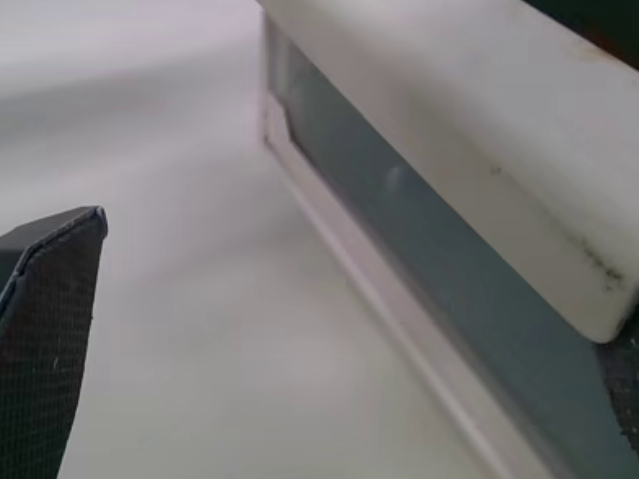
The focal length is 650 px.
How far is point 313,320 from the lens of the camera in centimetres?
27.1

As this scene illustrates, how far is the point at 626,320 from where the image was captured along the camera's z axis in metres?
0.09

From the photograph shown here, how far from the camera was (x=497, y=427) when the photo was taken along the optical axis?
0.747 feet

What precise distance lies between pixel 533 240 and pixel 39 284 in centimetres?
6.8

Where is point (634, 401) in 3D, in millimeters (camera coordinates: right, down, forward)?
(39, 20, 87)

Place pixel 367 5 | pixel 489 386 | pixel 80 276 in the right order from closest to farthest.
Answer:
pixel 80 276
pixel 367 5
pixel 489 386

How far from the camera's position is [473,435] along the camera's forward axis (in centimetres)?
24.0

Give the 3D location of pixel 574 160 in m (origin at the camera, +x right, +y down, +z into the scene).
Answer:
(0.034, -0.011, 0.090)

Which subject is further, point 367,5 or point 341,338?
point 341,338

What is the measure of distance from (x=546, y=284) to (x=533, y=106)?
0.085 feet

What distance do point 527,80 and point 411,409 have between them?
16.9 centimetres

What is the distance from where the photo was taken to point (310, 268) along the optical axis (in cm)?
29.0

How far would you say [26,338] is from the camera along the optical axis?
0.07 metres

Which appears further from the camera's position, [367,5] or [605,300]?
[367,5]

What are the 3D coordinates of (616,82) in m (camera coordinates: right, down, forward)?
(0.044, -0.023, 0.100)

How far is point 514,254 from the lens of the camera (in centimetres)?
10.2

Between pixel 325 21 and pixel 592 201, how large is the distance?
78mm

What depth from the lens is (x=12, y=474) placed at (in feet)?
0.21

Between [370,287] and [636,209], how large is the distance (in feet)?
0.65

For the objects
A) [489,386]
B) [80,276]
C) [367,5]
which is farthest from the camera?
[489,386]

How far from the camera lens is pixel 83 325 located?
0.09 metres

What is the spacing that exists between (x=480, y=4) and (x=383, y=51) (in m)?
0.02

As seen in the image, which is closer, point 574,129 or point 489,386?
point 574,129
